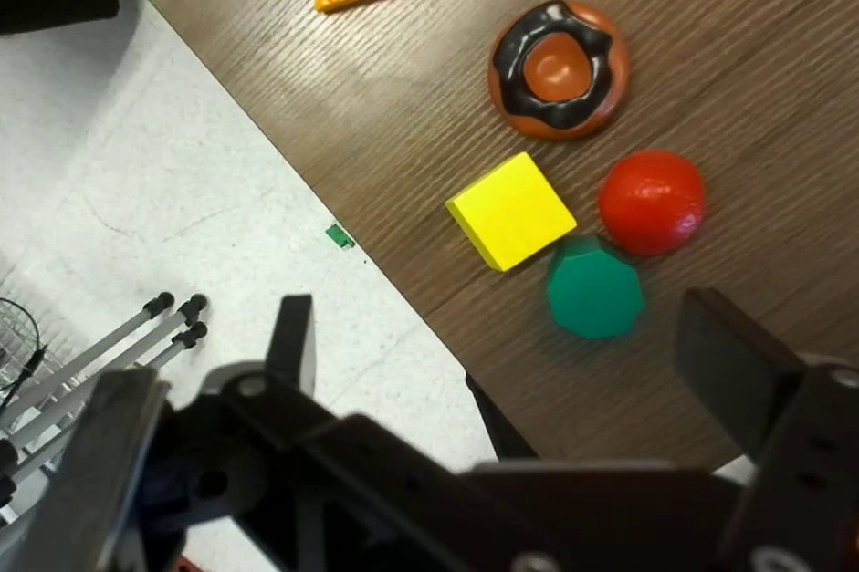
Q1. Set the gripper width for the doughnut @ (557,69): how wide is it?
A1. Approximately 5.8 centimetres.

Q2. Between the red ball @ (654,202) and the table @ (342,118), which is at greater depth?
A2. The table.

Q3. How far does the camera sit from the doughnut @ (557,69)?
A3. Approximately 28.3 centimetres.

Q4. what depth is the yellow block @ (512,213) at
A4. Approximately 29.7 centimetres.

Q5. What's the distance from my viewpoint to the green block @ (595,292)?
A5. Approximately 28.3 centimetres.

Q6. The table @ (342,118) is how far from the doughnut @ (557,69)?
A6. Approximately 10.7 centimetres.

